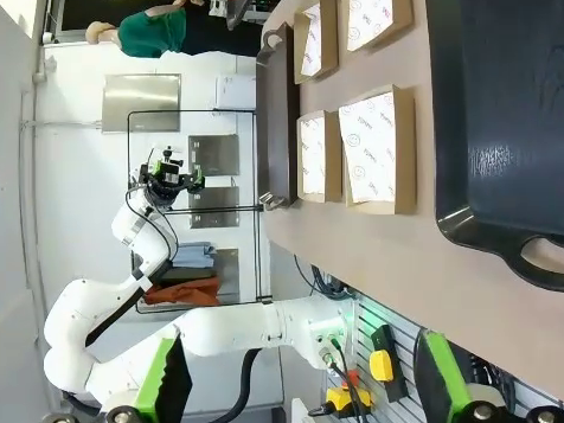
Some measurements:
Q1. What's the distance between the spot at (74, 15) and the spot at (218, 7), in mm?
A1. 1991

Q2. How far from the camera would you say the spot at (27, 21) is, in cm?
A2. 327.0

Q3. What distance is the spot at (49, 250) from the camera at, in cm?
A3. 393.8

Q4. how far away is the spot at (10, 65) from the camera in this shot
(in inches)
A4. 121.9

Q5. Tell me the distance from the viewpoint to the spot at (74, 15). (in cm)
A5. 382.1

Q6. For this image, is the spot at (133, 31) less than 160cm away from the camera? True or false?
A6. False.

